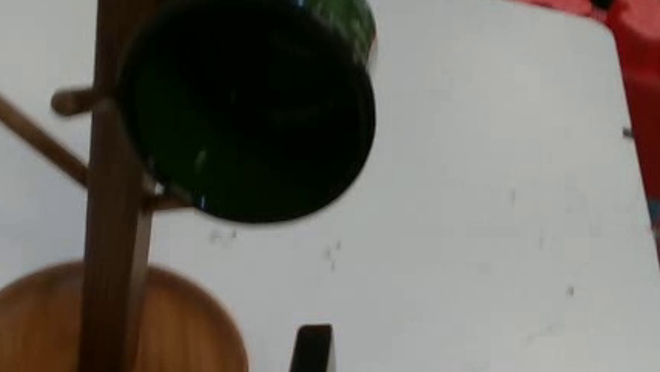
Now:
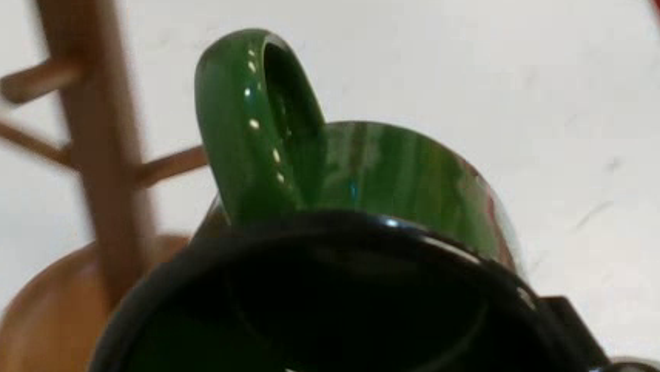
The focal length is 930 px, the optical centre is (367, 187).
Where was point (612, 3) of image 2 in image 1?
[601, 145]
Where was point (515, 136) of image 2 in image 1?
[487, 245]
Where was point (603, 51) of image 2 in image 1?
[584, 186]
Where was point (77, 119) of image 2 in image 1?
[102, 145]
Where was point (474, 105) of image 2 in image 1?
[455, 209]
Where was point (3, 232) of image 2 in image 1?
out of view
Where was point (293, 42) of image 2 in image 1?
hidden
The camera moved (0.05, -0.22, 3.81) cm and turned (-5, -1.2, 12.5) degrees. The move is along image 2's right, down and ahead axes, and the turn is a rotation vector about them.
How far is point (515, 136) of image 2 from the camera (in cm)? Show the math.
Match in image 1: (487, 245)
Lens distortion: small
Without the rotation = (487, 245) rotated by (5, 1.2, -12.5) degrees = (508, 135)
Parallax in x = 508 - 515 = -7 px, too small to triangulate
Estimated depth ≈ 60.3 cm
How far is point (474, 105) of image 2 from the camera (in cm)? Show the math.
Match in image 1: (455, 209)
Lens distortion: small
Without the rotation = (455, 209) rotated by (5, 1.2, -12.5) degrees = (469, 107)
Parallax in x = 469 - 474 = -5 px, too small to triangulate
Estimated depth ≈ 62.4 cm
